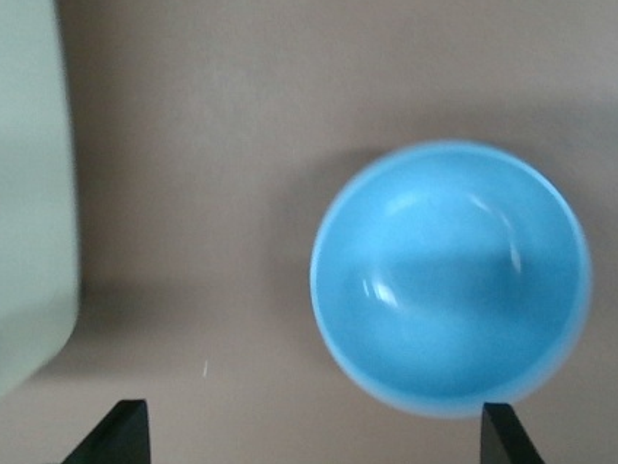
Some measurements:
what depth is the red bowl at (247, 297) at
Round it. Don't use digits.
Red bowl not visible

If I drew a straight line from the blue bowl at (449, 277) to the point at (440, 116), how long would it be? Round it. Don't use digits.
Nine centimetres

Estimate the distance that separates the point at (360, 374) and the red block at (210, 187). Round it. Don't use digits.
No red block in this image

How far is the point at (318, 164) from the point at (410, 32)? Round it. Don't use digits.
Nine centimetres

